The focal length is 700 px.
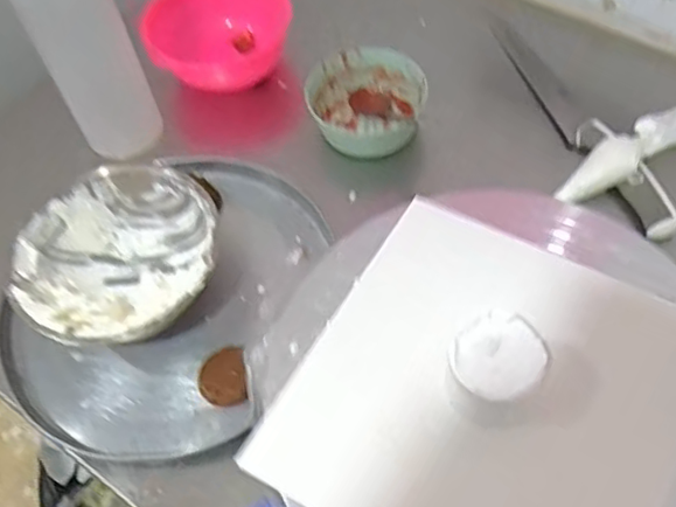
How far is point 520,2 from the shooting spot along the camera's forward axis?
817 mm

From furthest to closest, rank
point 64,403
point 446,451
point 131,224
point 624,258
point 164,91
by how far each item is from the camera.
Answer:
point 164,91
point 131,224
point 64,403
point 624,258
point 446,451

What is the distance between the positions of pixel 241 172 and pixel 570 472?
428 mm

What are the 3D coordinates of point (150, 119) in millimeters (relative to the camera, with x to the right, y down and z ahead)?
(-191, -136, 720)

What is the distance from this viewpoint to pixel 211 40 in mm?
774

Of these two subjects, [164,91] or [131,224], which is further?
[164,91]

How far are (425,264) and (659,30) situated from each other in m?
0.459

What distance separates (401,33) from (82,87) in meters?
0.414

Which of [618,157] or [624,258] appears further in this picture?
[618,157]

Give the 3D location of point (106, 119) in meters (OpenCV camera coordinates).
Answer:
(-0.225, -0.131, 0.693)

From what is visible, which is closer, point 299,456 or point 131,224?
point 299,456

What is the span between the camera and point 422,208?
480mm

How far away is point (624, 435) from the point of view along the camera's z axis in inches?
14.80

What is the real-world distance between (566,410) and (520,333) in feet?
0.183

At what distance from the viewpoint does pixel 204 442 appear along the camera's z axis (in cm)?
53.7

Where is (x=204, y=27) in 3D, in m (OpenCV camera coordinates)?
(-0.144, -0.245, 0.764)

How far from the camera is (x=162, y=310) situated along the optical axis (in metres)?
0.541

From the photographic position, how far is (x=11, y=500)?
1.280 m

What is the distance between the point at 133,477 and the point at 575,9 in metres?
0.654

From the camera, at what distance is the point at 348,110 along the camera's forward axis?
73.3 centimetres

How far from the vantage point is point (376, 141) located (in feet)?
2.273

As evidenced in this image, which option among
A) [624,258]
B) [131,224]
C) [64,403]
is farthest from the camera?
[131,224]

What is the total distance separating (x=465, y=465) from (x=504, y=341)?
73 mm
